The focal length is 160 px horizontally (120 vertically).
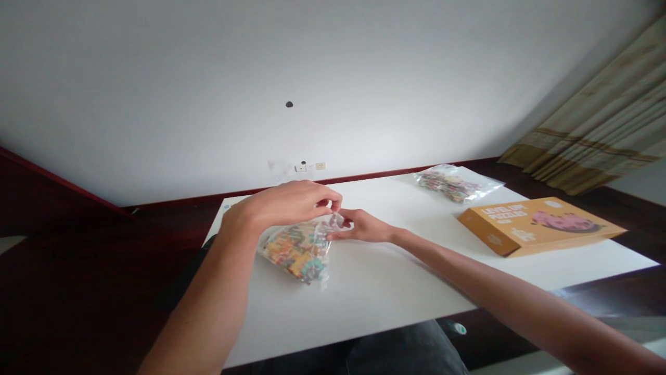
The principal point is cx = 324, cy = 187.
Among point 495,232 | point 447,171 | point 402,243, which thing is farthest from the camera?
point 447,171

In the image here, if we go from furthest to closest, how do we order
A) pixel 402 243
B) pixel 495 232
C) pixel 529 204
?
1. pixel 529 204
2. pixel 495 232
3. pixel 402 243

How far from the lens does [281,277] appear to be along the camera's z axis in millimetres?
315

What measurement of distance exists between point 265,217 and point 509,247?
457 millimetres

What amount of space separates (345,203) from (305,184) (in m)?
0.343

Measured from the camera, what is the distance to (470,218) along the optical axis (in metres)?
0.378

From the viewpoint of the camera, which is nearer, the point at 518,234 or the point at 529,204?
the point at 518,234

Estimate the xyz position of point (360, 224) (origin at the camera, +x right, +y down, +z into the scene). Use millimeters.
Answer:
(71, 98, 318)

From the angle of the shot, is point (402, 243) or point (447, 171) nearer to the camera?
point (402, 243)

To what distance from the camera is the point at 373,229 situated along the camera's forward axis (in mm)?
310

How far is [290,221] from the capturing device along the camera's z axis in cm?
19.3

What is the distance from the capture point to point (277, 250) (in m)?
0.337

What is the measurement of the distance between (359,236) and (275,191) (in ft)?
0.676

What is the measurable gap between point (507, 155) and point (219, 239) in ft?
8.342

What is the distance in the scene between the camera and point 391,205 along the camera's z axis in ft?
1.650

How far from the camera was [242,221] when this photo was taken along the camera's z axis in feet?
0.544

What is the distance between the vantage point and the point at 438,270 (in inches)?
11.12

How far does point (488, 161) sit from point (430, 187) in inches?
81.39

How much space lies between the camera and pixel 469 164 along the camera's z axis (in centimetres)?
194.2

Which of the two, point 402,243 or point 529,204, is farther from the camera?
point 529,204

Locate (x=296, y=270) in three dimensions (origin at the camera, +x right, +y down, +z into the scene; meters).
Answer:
(-0.053, 0.210, 0.308)

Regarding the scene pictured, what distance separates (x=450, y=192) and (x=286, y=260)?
51.5 cm

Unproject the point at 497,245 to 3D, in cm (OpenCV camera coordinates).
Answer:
(35.6, 15.9, 33.0)
